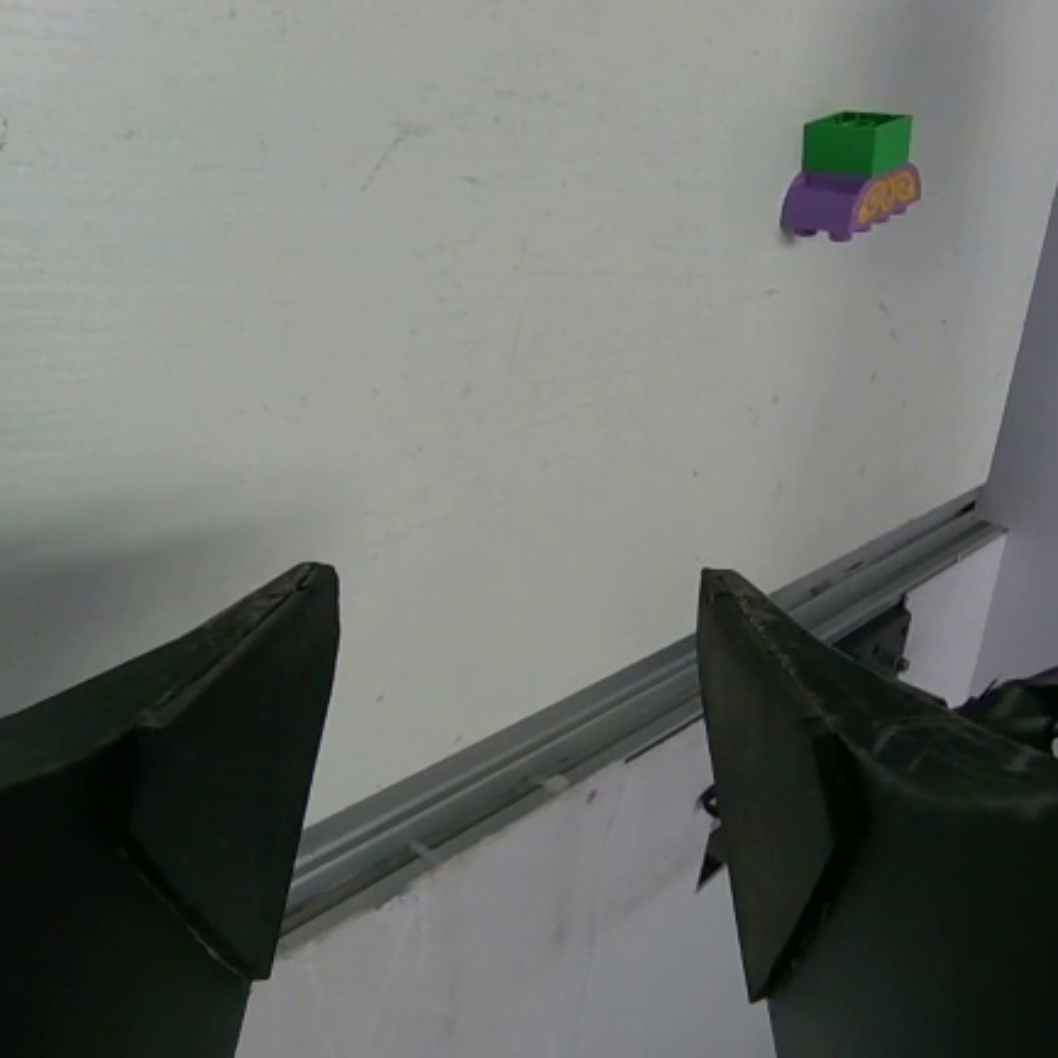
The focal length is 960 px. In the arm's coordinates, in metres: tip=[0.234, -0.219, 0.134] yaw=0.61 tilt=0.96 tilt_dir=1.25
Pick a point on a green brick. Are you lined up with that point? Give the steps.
Green brick: at (846, 142)
Where the gripper would land if lowered straight down: (142, 430)
Gap right in the image ≈ 0.286 m
Gap up in the image ≈ 0.057 m
Image right, in the arm's axes = (cos(yaw), sin(yaw)) = (cos(0.61), sin(0.61)) = (0.820, 0.573)
Image up, in the arm's axes = (-sin(yaw), cos(yaw)) = (-0.573, 0.820)
Move = gap right · image right + gap up · image up = 0.286 · (0.820, 0.573) + 0.057 · (-0.573, 0.820) = (0.202, 0.211) m
Goal = tip + move = (0.234, -0.219) + (0.202, 0.211) = (0.436, -0.008) m
Distance to move = √(0.202² + 0.211²) = 0.292 m
Lined up (within 0.02 m)? 0.292 ≥ 0.02, so no
